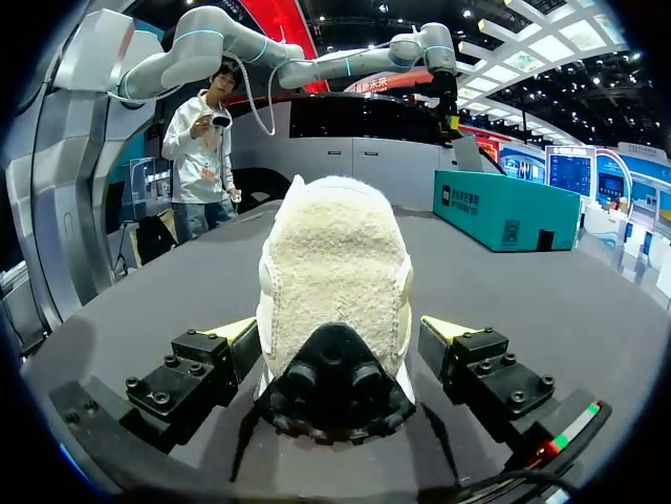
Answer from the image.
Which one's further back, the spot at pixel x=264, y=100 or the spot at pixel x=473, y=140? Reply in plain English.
Of the spot at pixel x=264, y=100 and the spot at pixel x=473, y=140, the camera is farther from the spot at pixel x=264, y=100.
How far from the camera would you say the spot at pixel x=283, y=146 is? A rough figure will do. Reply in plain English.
Seen from the camera, the spot at pixel x=283, y=146 lies at a depth of 2.42 m.
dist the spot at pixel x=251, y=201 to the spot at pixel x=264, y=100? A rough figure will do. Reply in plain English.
The straight-line distance between the spot at pixel x=251, y=201 and the spot at pixel x=264, y=100 is 1.35 m.
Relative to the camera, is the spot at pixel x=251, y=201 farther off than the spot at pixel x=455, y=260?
Yes.
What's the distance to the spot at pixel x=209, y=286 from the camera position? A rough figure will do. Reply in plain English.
The spot at pixel x=209, y=286 lies at roughly 0.24 m from the camera.
